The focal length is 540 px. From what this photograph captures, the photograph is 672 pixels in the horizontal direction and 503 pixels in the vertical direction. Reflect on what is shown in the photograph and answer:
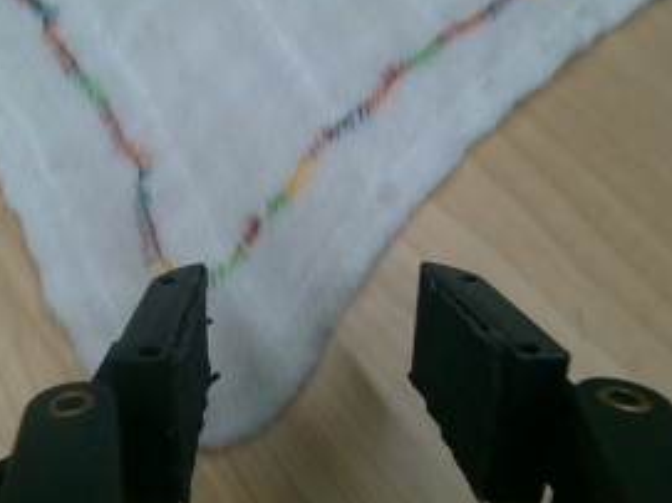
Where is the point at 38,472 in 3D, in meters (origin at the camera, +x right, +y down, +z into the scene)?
(-0.030, 0.022, 0.050)

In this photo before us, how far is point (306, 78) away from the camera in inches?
6.13

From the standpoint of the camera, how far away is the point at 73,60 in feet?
0.47

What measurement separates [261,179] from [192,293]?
5.9 centimetres

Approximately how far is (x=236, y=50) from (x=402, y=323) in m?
0.09

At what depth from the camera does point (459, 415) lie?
0.271ft

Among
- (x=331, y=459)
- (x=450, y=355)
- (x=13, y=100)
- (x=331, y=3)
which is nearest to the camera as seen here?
(x=450, y=355)

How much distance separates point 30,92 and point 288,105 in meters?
0.07

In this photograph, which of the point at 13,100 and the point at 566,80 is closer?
the point at 13,100

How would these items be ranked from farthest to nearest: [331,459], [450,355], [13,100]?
[13,100] > [331,459] > [450,355]

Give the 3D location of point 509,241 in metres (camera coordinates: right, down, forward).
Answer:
(0.044, -0.002, 0.146)

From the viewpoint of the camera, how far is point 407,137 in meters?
0.15

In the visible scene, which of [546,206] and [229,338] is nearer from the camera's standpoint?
[229,338]

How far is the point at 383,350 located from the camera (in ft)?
0.41

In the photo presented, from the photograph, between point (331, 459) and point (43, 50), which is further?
point (43, 50)

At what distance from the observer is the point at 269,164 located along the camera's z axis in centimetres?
14.1

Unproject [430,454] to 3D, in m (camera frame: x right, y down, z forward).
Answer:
(0.020, 0.044, 0.119)

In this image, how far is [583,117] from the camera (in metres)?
0.17

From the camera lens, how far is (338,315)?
0.13 m

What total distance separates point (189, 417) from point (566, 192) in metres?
0.12

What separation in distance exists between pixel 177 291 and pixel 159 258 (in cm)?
4.1

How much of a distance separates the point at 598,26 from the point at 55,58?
0.17 m

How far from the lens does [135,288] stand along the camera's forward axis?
0.394 feet
